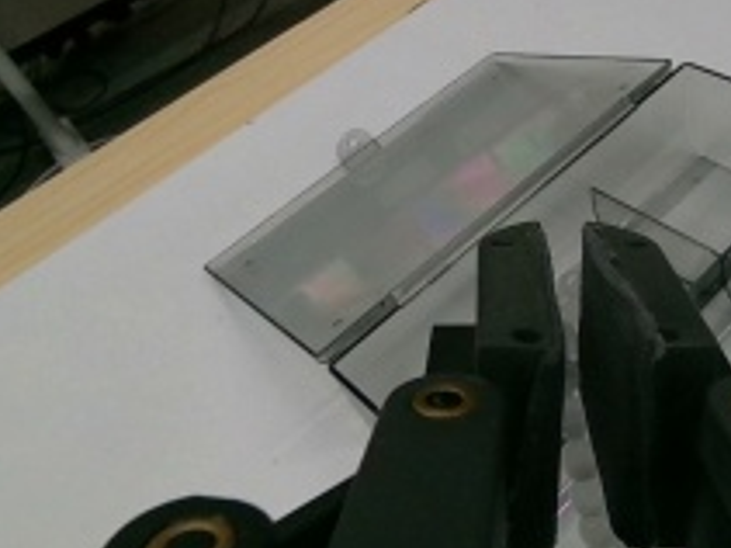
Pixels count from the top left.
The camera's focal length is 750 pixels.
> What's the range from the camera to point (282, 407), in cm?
29.1 centimeters
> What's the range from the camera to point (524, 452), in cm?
8.2 centimeters
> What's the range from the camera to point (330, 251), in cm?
33.6 centimeters
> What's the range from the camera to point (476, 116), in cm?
36.4 centimeters
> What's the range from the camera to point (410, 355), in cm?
28.3 centimeters
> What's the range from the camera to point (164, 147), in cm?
46.6 centimeters
